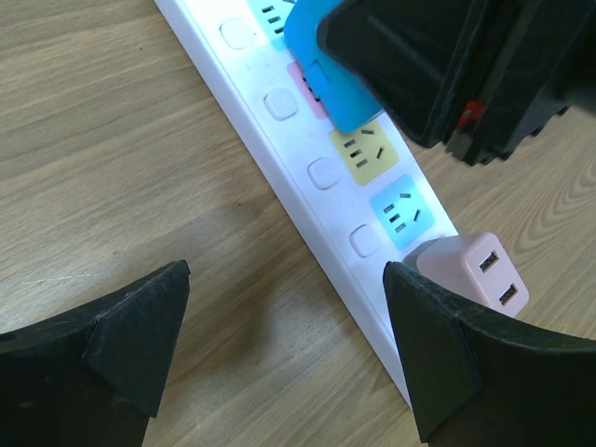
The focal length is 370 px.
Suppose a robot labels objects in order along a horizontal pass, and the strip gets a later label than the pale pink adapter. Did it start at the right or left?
right

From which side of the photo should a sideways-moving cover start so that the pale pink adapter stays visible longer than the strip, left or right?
left

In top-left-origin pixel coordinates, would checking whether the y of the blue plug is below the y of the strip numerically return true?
yes

